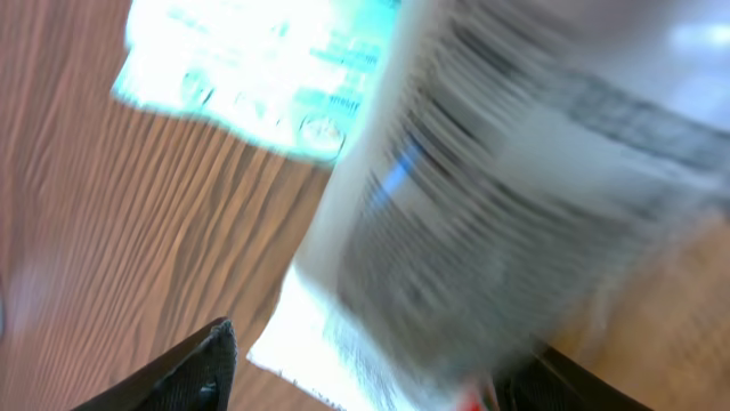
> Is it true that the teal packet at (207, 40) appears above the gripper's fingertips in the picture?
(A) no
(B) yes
B
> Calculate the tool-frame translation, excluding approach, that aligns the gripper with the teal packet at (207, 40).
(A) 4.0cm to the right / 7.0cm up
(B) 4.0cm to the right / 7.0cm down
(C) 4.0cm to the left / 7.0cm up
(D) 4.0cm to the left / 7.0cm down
C
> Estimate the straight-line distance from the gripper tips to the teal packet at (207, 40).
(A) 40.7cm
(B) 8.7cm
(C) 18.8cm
B
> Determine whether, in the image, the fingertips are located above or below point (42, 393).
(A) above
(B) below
A
